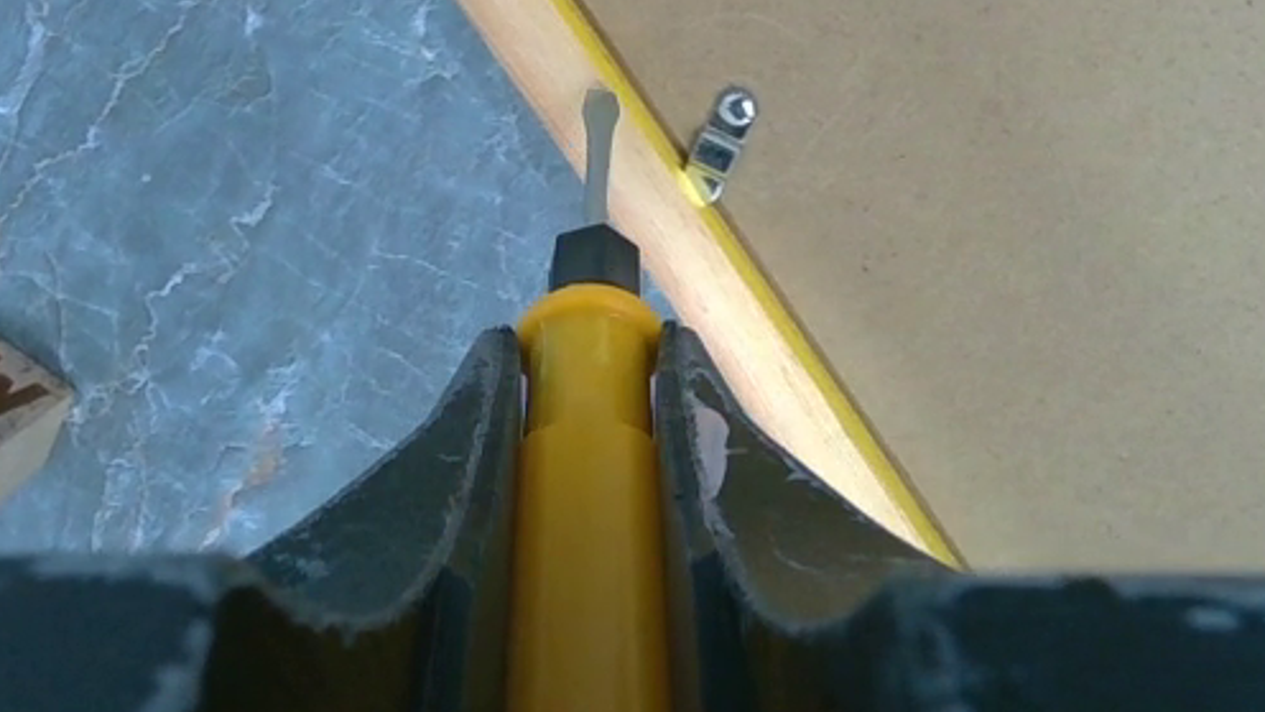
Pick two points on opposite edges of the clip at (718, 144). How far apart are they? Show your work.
Actual span ≈ 2.0 cm
Edges: (699, 186), (744, 89)
Apparent span = √((744 - 699)² + (186 - 89)²) = 107 px
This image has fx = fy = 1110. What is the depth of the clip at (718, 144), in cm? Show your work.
Distance = focal length · actual span / apparent span = 1110 · 2.0 / 107 = 20.7 cm
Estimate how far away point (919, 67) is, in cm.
19.0
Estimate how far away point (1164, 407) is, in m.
0.199
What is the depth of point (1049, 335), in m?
0.200
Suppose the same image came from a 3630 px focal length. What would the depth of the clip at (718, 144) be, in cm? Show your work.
Distance = focal length · actual span / apparent span = 3630 · 2.0 / 107 = 67.9 cm
